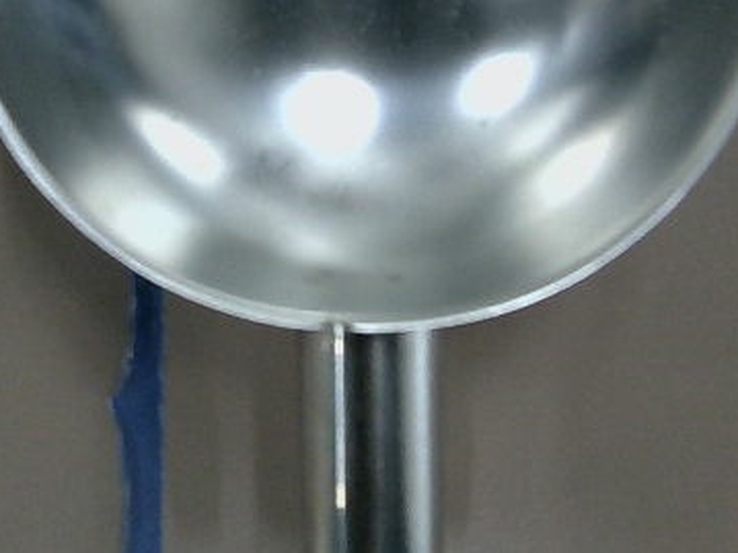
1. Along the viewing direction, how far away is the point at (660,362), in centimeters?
17.5 cm
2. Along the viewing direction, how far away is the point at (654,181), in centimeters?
13.4 cm
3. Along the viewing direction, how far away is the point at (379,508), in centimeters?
14.7 cm
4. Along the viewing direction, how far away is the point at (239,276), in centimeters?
12.6 cm
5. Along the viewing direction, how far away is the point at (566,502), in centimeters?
18.1 cm
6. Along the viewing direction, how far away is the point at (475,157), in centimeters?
14.0 cm
